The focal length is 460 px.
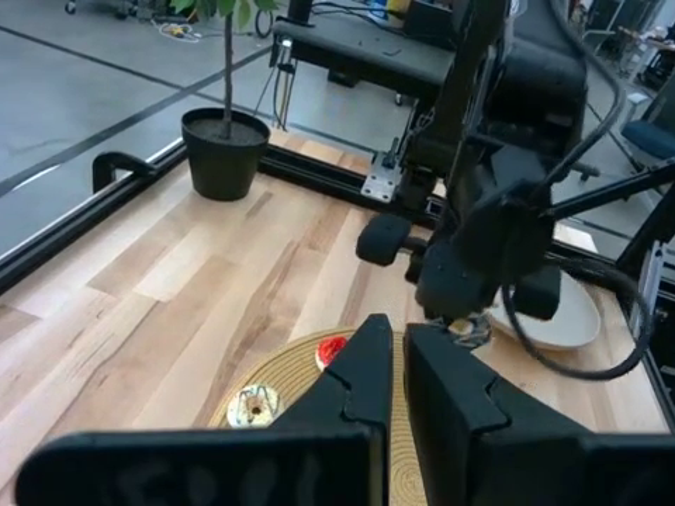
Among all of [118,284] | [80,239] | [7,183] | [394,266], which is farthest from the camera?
[7,183]

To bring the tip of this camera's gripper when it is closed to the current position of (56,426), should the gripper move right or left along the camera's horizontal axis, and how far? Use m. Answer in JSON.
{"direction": "left", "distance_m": 0.237}

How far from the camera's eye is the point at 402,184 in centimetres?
73.3

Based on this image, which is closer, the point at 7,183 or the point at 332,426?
the point at 332,426

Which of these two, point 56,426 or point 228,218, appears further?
point 228,218

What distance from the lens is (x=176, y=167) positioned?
70.4 cm

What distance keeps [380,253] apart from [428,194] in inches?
13.23

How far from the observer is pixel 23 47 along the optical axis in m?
3.103

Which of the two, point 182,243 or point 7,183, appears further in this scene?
point 7,183

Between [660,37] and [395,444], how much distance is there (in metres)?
4.309

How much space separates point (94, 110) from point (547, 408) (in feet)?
9.987

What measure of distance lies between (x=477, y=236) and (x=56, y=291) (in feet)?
1.371

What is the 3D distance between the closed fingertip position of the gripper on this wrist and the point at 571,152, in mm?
246

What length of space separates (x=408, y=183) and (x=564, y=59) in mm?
424

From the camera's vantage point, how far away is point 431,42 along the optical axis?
1155 mm

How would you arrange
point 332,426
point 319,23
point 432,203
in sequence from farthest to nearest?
point 319,23 → point 432,203 → point 332,426

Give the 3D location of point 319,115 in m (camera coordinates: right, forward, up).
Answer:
(-0.120, 3.257, 0.974)

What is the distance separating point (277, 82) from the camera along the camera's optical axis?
49.02 inches

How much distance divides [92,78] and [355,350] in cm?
346.6

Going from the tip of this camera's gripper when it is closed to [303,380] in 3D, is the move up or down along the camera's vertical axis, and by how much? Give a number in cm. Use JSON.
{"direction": "down", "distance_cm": 10.5}

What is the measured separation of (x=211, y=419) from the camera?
40.0 cm

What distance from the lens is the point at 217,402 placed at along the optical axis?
1.357 ft

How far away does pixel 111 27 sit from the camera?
3821 mm

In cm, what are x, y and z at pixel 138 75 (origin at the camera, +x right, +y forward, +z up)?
(-135.3, 317.3, 121.4)

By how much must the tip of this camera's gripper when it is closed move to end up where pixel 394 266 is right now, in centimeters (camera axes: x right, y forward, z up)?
(6.5, 52.7, 0.1)

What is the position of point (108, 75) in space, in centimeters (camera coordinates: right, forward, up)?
(-149.6, 306.1, 116.8)

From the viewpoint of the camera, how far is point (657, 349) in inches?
29.50
